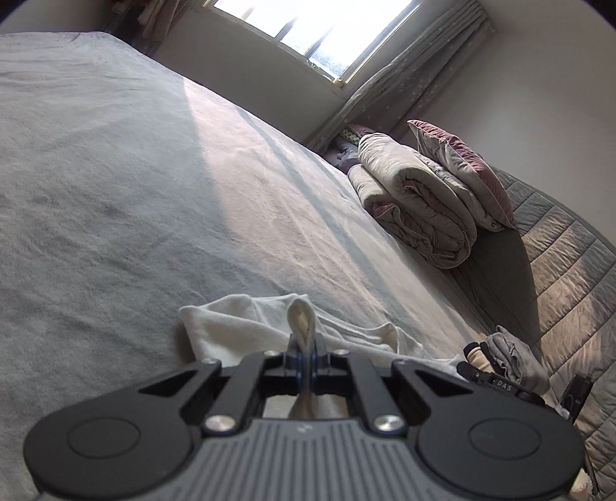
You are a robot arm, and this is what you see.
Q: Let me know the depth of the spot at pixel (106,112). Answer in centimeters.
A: It's roughly 31.3 cm from the lens.
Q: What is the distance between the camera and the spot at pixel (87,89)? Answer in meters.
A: Around 0.327 m.
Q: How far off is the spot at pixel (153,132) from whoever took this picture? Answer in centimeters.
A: It's roughly 36.8 cm from the lens.
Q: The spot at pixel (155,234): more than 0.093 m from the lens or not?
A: Yes
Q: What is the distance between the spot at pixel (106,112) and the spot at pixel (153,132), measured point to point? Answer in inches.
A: About 3.5 in.
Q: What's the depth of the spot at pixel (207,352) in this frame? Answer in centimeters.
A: I'd say 16.4 cm.
